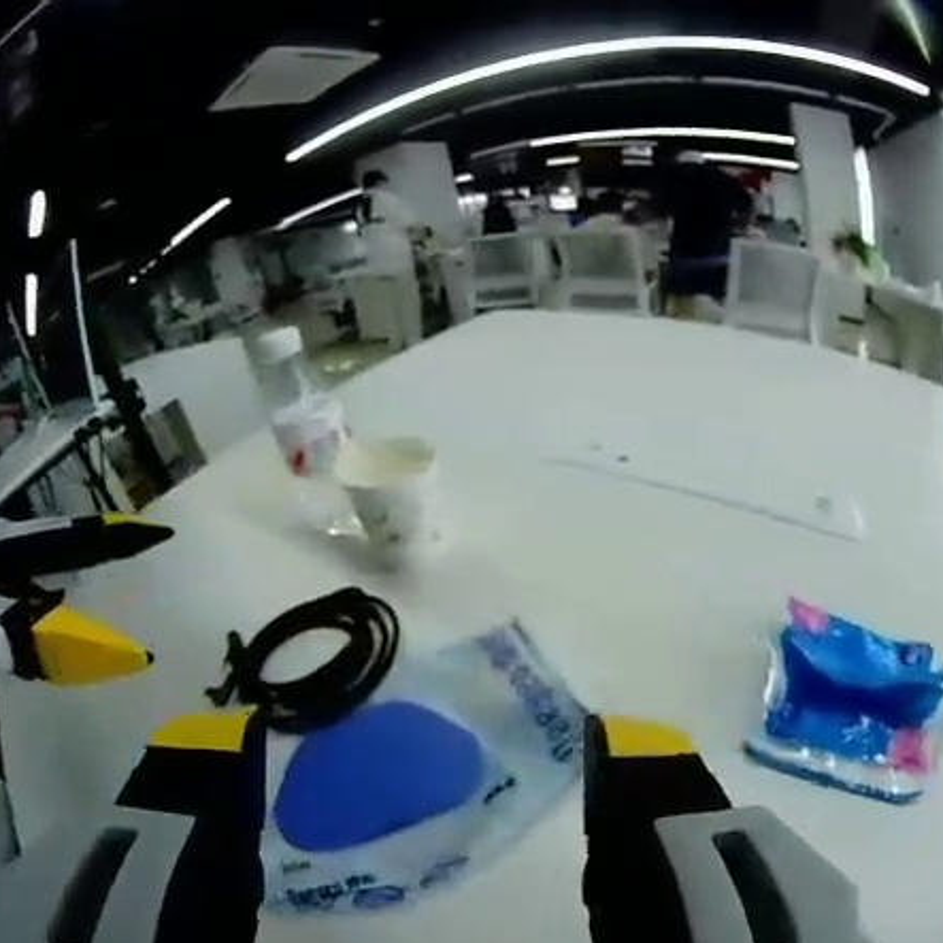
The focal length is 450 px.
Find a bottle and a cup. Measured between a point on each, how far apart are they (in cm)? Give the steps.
Bottle: pixel (307, 414), depth: about 32.5 cm
Cup: pixel (382, 467), depth: about 32.7 cm
Offset in the image plane: about 7.0 cm
Depth offset = 32.7 - 32.5 = 0.2 cm
Distance = sqrt(offset in the image plane^2 + depth offset^2) = sqrt(7.0^2 + 0.2^2) = 7.0 cm
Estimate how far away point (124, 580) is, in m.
0.410
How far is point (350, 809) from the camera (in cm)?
18.1
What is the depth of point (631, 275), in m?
1.912
